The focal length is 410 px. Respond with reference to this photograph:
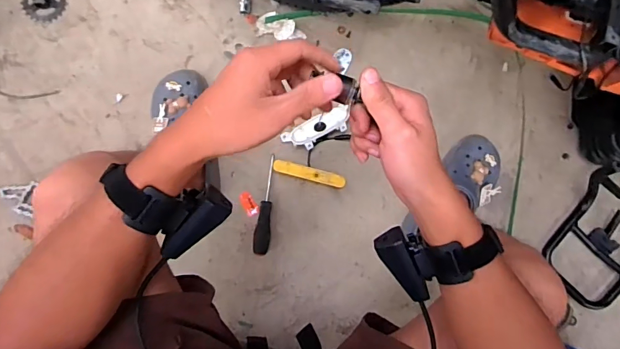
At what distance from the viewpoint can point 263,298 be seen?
0.825 meters

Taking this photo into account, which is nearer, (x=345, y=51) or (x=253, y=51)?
(x=253, y=51)

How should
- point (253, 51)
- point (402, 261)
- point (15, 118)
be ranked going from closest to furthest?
point (253, 51) → point (402, 261) → point (15, 118)

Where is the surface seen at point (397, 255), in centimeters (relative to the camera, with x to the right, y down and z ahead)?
(8.2, 7.6, 38.0)

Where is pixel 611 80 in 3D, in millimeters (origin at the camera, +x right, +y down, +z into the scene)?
(500, -156, 677)

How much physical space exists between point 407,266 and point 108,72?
2.338 ft

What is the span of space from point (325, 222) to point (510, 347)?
52.2 cm

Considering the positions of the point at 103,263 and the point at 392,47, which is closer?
the point at 103,263

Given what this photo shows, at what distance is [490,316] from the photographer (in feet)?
1.134

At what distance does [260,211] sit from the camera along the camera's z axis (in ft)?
2.658

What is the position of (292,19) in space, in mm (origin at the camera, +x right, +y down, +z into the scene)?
(-37, -323, 850)

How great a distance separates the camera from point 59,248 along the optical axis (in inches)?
12.08

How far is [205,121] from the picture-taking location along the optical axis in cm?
30.9

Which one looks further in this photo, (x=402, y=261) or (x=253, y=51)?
(x=402, y=261)

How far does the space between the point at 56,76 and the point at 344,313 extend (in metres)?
0.743

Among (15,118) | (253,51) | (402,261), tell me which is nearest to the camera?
(253,51)

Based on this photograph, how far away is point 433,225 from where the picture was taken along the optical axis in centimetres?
34.7

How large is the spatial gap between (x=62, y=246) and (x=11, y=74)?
689 millimetres

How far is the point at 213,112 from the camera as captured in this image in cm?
30.7

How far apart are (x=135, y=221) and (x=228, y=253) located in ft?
1.712

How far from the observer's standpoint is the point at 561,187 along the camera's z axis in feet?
2.925

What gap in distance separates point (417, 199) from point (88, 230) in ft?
0.848

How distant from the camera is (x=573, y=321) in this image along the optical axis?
0.857 meters
